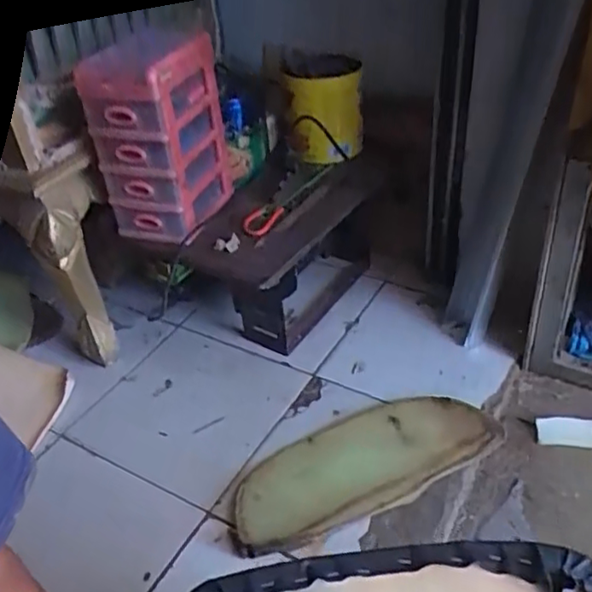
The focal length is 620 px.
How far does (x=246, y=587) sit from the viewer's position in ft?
1.59

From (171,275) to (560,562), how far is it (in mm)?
657

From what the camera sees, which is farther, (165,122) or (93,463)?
(93,463)

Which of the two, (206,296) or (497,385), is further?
(206,296)

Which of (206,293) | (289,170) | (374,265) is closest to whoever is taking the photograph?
(289,170)

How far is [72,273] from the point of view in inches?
37.07

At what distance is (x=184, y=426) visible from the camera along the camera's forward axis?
0.96 meters

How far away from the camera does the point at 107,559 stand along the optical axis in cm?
82.6

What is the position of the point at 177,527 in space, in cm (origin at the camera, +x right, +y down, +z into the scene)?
(-16.1, 31.4, 83.5)

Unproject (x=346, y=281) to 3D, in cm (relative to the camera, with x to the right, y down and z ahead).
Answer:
(9.7, -2.9, 117.6)

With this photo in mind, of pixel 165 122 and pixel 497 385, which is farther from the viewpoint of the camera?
pixel 497 385

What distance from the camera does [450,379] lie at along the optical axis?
992mm

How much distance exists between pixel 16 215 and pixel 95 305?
0.18m

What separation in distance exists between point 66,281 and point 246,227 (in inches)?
11.55

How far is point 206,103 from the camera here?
90.9 cm

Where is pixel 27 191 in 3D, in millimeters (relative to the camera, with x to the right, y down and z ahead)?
(-369, -144, 847)

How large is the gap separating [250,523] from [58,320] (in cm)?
60.4

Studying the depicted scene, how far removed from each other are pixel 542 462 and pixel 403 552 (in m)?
0.45

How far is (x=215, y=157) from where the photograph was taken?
3.163 feet

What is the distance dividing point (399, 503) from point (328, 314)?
0.37 meters

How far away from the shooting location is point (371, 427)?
923 millimetres

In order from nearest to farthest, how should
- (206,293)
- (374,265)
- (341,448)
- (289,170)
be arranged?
(341,448) < (289,170) < (206,293) < (374,265)

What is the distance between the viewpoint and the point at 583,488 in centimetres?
84.1
